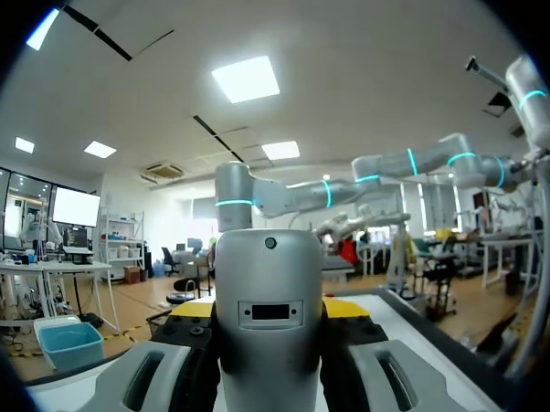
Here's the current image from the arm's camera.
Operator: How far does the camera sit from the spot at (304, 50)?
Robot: 4.5 feet
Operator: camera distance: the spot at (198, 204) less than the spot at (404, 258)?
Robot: No
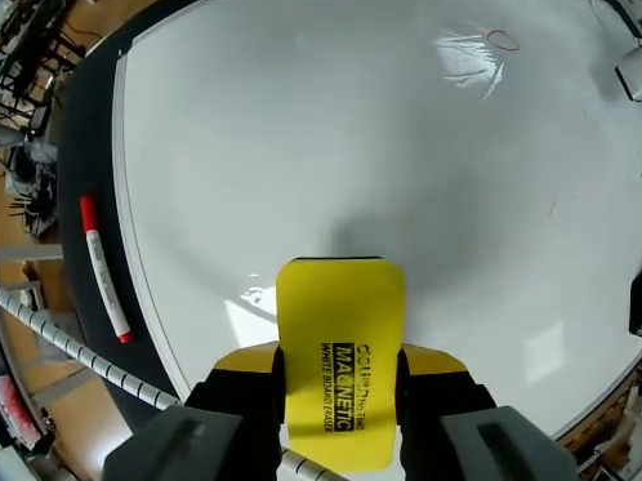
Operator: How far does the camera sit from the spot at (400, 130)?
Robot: 0.6 feet
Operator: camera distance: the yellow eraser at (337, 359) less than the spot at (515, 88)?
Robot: Yes
